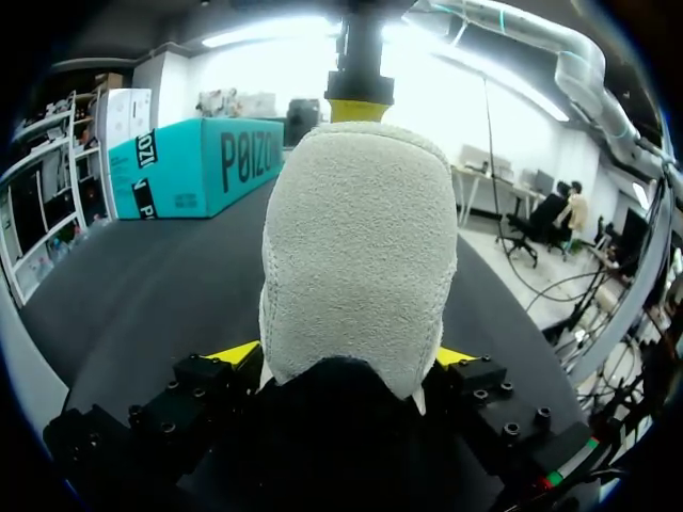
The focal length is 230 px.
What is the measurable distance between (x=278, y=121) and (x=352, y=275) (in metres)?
2.858

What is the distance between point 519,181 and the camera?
2.857 metres

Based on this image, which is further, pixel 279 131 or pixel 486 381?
pixel 279 131

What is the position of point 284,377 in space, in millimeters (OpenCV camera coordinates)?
(-22, 43, 74)

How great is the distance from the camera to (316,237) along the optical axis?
0.065m

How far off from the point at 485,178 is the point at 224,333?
10.753ft

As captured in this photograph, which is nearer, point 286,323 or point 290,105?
point 286,323

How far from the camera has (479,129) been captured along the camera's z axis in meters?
2.509

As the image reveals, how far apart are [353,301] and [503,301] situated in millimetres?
210

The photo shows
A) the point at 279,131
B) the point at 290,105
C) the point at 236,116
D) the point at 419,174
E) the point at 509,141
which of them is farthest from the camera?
the point at 509,141

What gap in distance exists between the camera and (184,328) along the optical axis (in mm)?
130

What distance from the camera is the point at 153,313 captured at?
0.133 m

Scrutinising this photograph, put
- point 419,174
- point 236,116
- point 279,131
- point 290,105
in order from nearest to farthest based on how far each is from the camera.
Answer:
point 419,174 < point 279,131 < point 290,105 < point 236,116

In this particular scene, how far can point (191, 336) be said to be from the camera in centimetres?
12.5

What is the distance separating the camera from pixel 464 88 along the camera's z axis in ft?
7.222

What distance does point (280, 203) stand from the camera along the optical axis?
6.7cm

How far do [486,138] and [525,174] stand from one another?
3.624ft

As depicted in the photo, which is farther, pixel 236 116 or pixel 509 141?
pixel 509 141

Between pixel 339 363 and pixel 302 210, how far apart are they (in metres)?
0.049

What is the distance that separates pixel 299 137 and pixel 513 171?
3450 millimetres

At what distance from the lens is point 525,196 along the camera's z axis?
2.745m

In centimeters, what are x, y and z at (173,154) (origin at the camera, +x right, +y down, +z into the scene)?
(-25.4, -16.3, 23.7)

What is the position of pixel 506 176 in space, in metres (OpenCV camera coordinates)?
(2.686, -1.414, 2.788)
